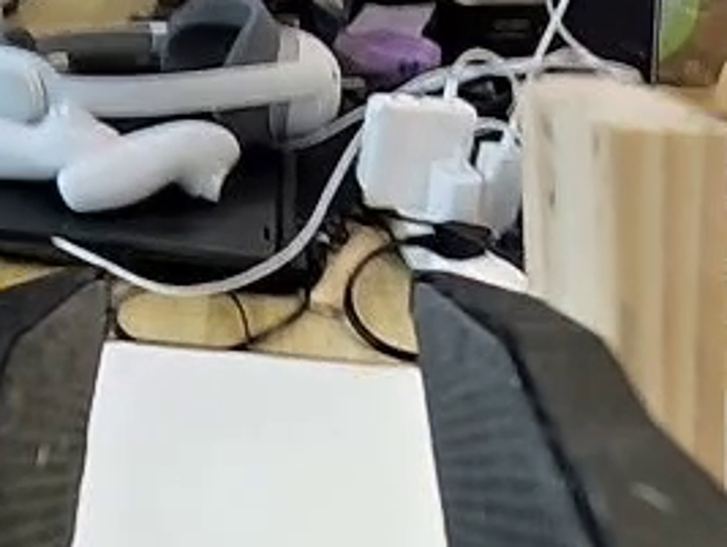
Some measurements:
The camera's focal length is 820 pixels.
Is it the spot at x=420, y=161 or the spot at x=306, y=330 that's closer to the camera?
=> the spot at x=306, y=330
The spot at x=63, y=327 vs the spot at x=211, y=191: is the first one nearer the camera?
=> yes
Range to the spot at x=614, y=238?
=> about 14.8 centimeters
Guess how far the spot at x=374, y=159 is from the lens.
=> about 61.8 centimeters
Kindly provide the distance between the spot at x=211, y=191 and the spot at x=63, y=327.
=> about 51.3 centimeters
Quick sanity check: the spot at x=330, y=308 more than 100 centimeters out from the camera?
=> no
